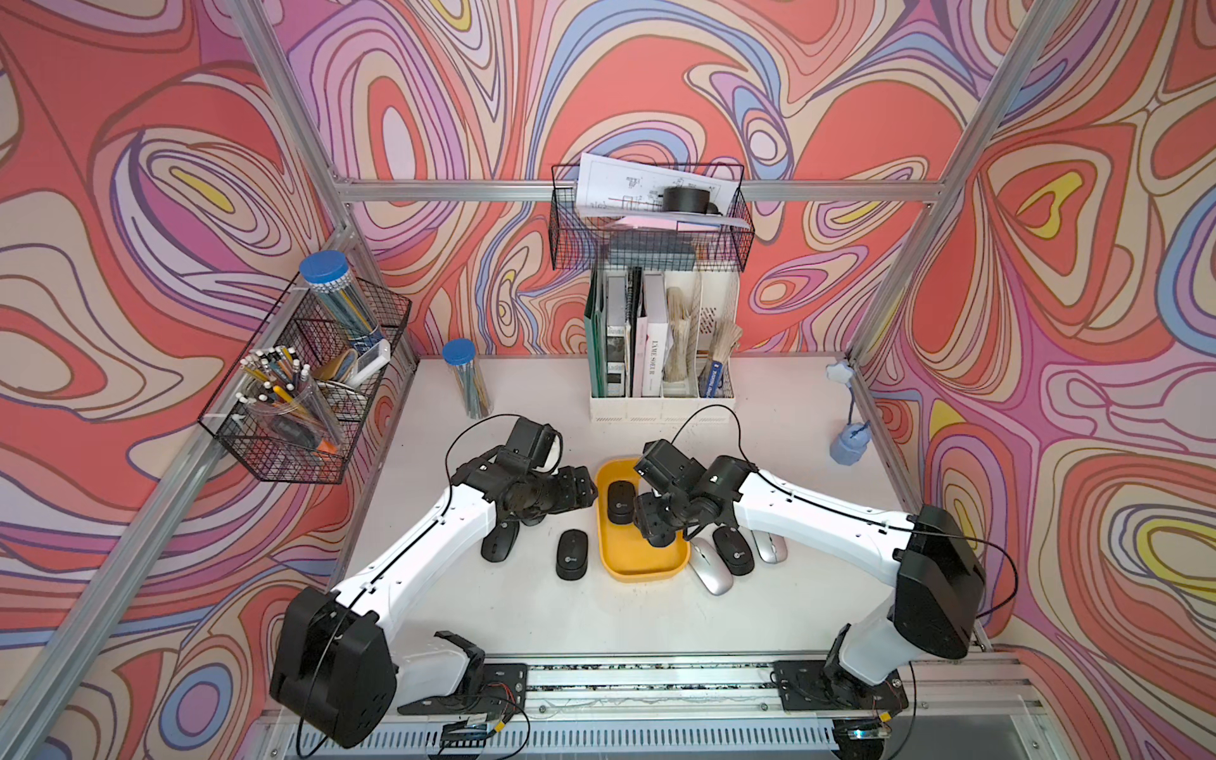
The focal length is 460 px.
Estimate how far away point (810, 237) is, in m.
1.021
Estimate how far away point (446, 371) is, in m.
0.976
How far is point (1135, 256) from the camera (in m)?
0.592
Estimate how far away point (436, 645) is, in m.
0.626
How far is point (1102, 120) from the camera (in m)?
0.629
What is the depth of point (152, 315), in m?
0.567
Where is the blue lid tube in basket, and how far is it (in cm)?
(328, 275), 70.6 cm
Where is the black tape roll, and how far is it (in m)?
(676, 200), 0.840 m
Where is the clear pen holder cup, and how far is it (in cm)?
(275, 381), 60.9 cm
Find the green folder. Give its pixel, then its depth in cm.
(596, 320), 88.3 cm
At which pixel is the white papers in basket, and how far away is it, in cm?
(604, 184), 86.9 cm
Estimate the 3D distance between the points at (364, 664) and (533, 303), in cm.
88.4
